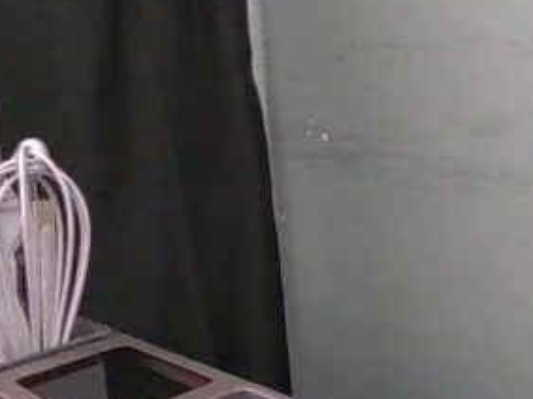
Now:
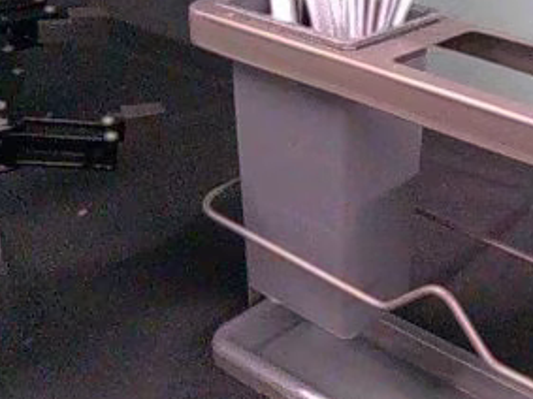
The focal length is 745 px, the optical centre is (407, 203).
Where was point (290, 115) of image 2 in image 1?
out of view
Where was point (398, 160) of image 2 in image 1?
out of view
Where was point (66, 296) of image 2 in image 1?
out of view
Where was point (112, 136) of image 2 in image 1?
out of view
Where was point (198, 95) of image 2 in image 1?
hidden
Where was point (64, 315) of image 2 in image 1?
out of view
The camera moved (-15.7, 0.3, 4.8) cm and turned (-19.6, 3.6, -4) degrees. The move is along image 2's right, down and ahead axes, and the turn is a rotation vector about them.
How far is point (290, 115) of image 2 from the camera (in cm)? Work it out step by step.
In image 1: out of view, so can't triangulate
Depth ≈ 25.4 cm
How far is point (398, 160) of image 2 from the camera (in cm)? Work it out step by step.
In image 1: out of view, so can't triangulate
Depth ≈ 26.6 cm
